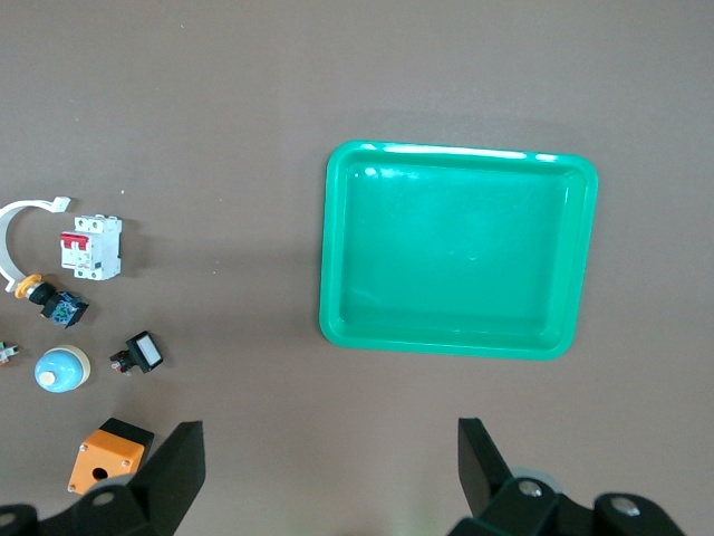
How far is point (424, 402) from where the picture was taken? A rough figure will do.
Estimated at 0.61 m.

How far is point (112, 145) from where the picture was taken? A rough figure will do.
Estimated at 0.56 m.

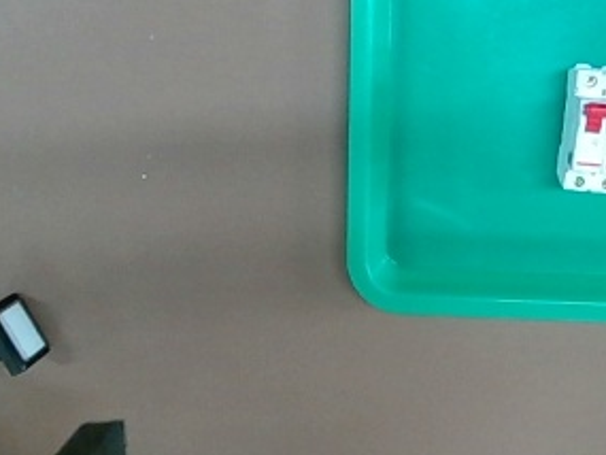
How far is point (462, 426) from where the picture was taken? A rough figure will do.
Estimated at 0.61 m.

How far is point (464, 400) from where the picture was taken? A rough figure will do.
Estimated at 0.60 m.

